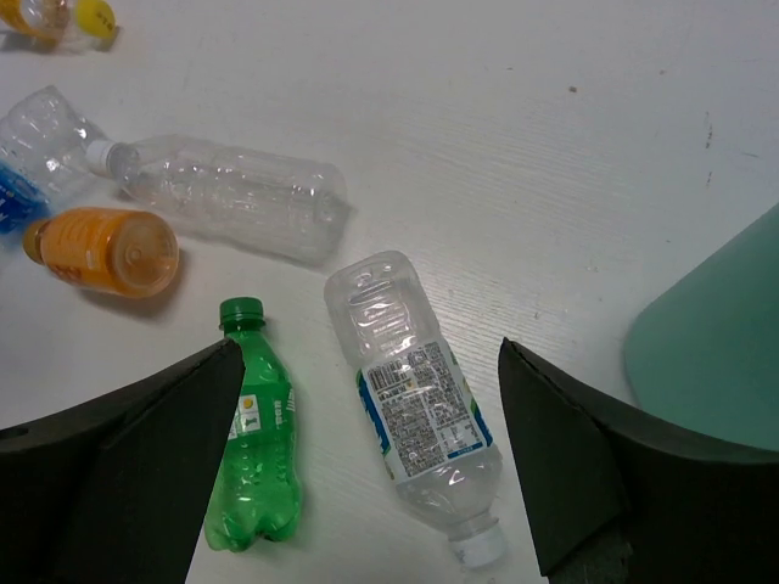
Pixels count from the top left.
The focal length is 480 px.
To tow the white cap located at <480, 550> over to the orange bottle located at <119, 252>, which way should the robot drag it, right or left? left
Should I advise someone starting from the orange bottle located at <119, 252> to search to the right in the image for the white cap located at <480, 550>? yes
